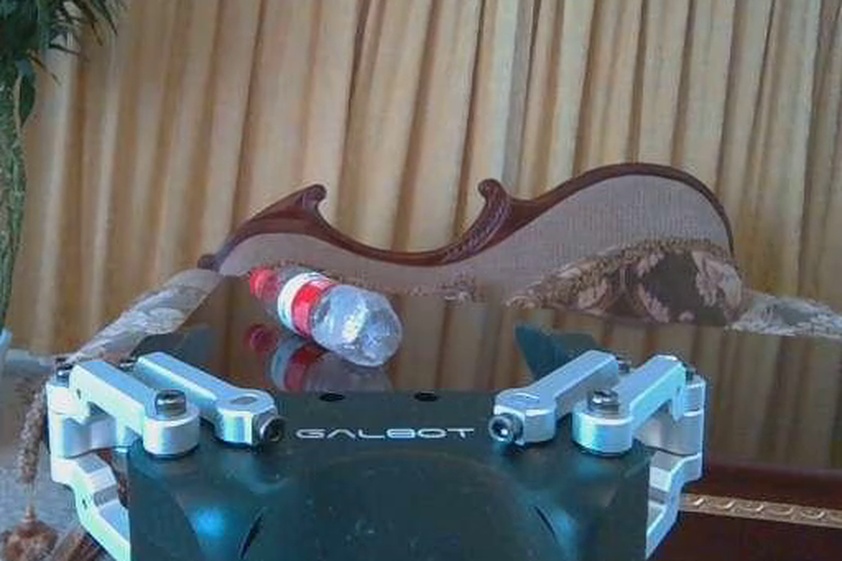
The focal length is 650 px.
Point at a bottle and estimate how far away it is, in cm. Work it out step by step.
Position in the image: (352, 321)
Opposite edges: (314, 339), (334, 282)
Size in the image = √((334 − 314)² + (339 − 282)²) = 60 px
True size ≈ 5.5 cm
Distance = focal length × true size ÷ size in the image = 650 × 5.5 ÷ 60 = 59.6 cm
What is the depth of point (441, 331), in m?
0.70
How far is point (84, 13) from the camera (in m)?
2.18
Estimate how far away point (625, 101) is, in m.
2.62
